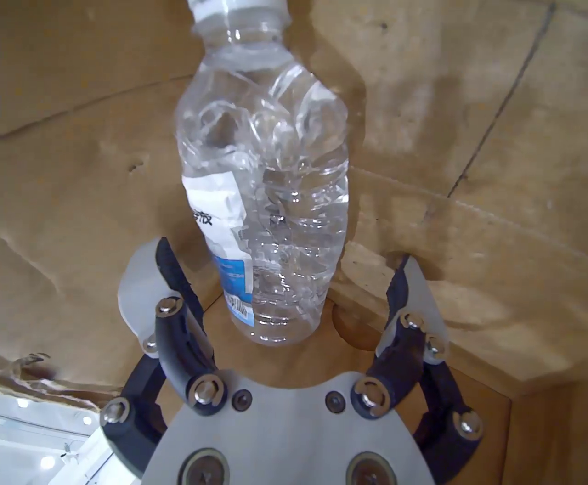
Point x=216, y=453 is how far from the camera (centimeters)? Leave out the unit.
5.4

